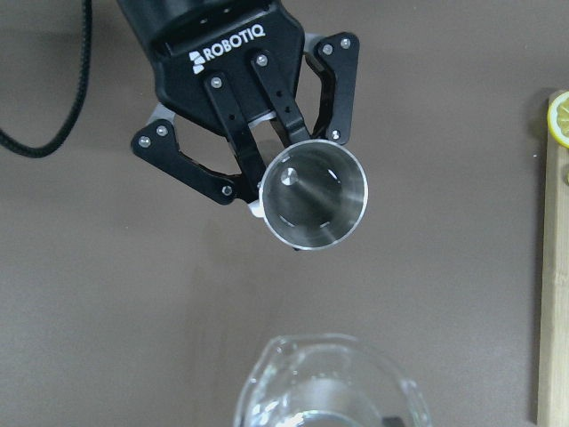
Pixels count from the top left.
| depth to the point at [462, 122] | 0.413 m |
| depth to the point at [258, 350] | 0.386 m |
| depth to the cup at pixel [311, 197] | 0.201 m |
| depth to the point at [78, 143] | 0.391 m |
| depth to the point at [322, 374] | 0.387 m |
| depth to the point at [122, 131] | 0.394 m |
